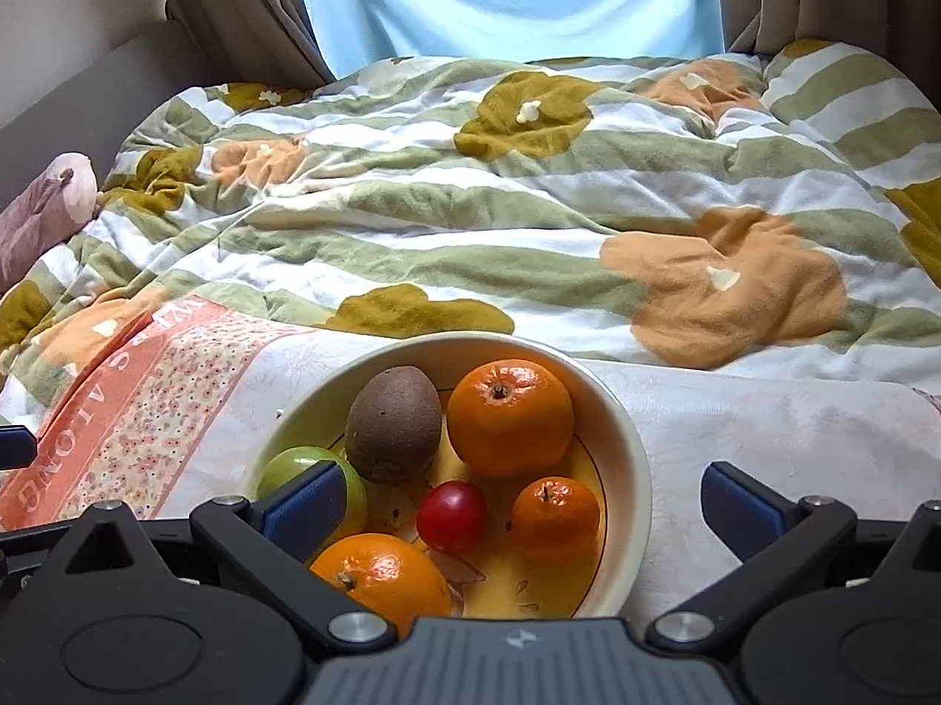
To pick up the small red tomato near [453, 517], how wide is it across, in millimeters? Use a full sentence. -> The width across the small red tomato near [453, 517] works out to 30 millimeters.
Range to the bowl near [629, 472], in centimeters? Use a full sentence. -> The bowl near [629, 472] has a depth from the camera of 22.8 centimeters.
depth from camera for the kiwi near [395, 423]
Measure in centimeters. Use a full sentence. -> Looking through the camera, the kiwi near [395, 423] is about 25.9 centimeters away.
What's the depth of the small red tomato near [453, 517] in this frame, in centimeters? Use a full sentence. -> The distance from the camera to the small red tomato near [453, 517] is 23.0 centimeters.
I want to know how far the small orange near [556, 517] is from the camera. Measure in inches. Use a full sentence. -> The z-distance from the camera to the small orange near [556, 517] is 8.5 inches.
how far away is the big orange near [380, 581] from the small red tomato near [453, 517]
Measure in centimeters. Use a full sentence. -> The small red tomato near [453, 517] and the big orange near [380, 581] are 5.0 centimeters apart.
